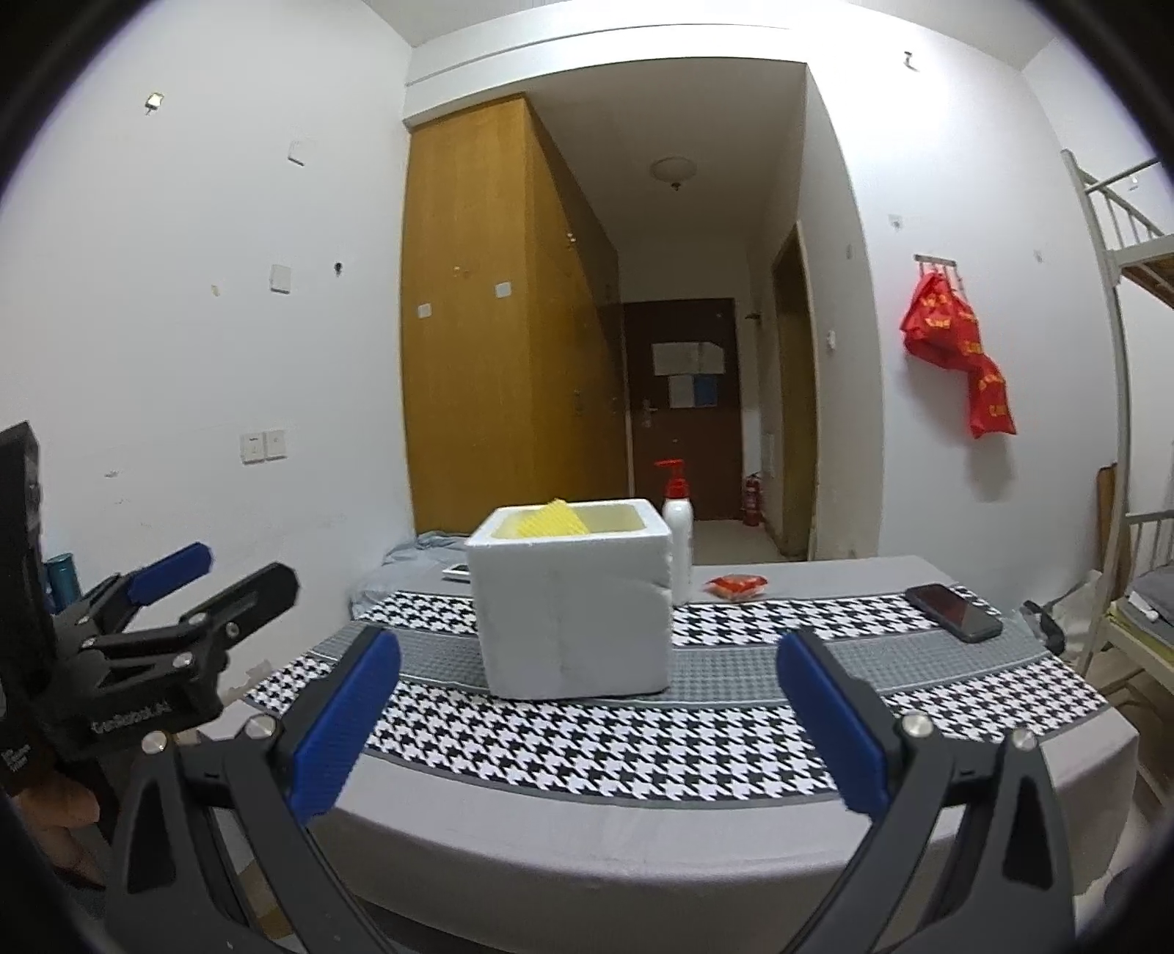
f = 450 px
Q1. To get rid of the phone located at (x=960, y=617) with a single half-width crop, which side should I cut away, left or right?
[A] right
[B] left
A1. A

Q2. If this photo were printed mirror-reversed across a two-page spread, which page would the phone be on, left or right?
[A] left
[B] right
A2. A

